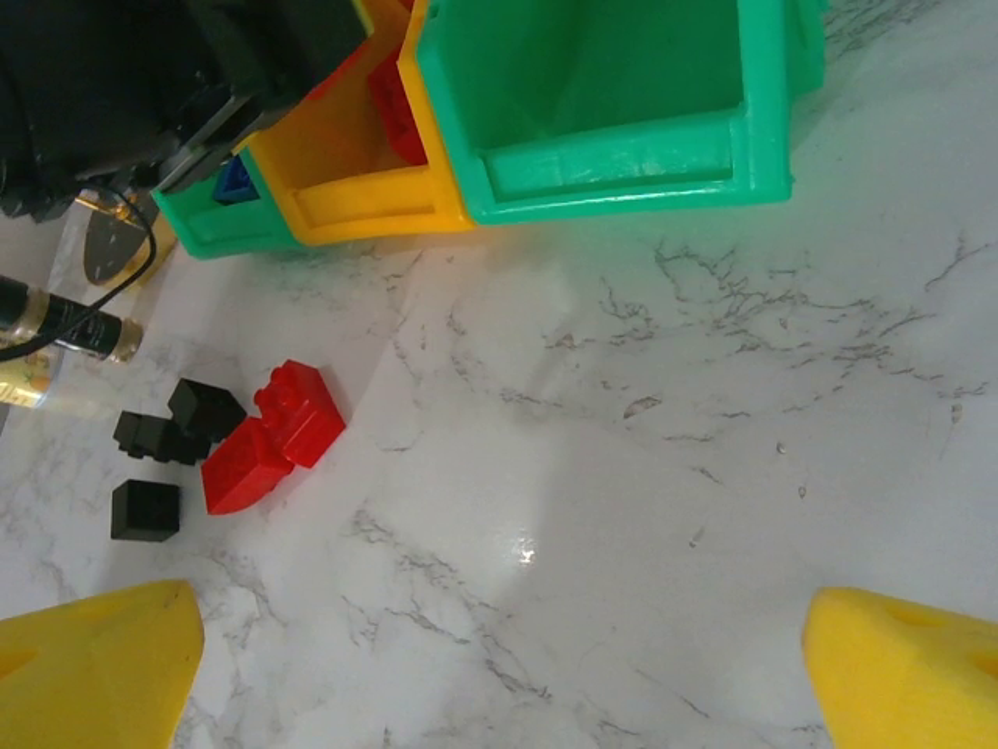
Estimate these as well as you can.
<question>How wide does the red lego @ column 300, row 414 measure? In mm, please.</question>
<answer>36 millimeters</answer>
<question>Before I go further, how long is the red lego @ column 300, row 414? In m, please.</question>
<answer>0.051 meters</answer>
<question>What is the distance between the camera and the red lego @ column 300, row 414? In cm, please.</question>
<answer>30.5 centimeters</answer>
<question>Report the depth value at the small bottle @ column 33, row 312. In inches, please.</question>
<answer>16.7 inches</answer>
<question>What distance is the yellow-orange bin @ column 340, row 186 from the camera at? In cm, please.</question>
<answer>28.5 centimeters</answer>
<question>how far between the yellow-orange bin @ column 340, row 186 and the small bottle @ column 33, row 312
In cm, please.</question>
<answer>29.1 centimeters</answer>
